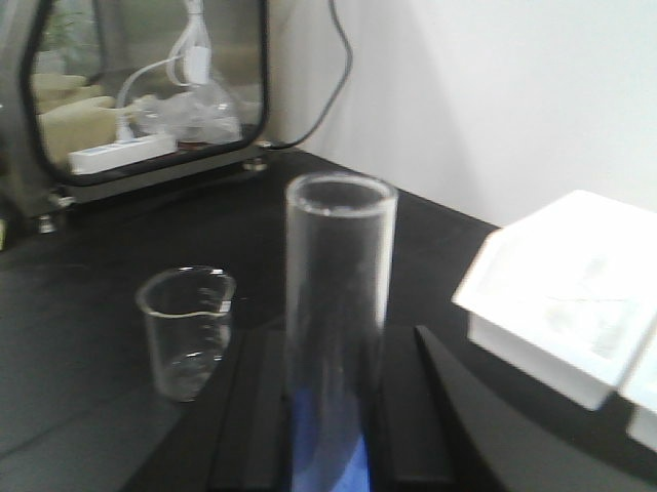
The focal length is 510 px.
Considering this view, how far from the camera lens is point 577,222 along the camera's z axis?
0.60m

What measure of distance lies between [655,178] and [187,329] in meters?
0.55

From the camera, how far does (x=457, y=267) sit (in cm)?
71.6

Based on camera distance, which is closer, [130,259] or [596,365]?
[596,365]

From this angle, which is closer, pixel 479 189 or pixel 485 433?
pixel 485 433

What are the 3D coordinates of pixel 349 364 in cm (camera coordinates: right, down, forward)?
(0.4, 2.4, 9.4)

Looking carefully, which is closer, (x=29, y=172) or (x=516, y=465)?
(x=516, y=465)

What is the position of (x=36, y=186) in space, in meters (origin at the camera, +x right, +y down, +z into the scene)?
(-0.400, -0.064, 0.704)

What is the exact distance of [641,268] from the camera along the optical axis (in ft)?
1.84

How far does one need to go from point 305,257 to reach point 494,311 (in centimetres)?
46.0

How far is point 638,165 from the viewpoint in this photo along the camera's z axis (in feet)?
2.00

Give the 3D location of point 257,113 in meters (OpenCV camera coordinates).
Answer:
(-0.129, -0.217, 0.927)

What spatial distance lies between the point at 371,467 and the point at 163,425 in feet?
1.33

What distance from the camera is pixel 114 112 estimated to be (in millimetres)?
772

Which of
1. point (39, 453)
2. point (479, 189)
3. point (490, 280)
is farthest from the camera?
point (479, 189)

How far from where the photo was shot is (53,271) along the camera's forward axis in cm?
68.1

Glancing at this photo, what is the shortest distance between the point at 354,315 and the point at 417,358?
19 mm

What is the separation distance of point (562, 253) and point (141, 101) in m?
0.64

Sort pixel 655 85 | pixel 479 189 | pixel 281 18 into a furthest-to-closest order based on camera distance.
pixel 281 18 → pixel 479 189 → pixel 655 85

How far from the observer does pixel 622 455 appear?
427 millimetres

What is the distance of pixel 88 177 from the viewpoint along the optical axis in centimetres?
74.9

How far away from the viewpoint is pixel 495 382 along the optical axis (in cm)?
50.0
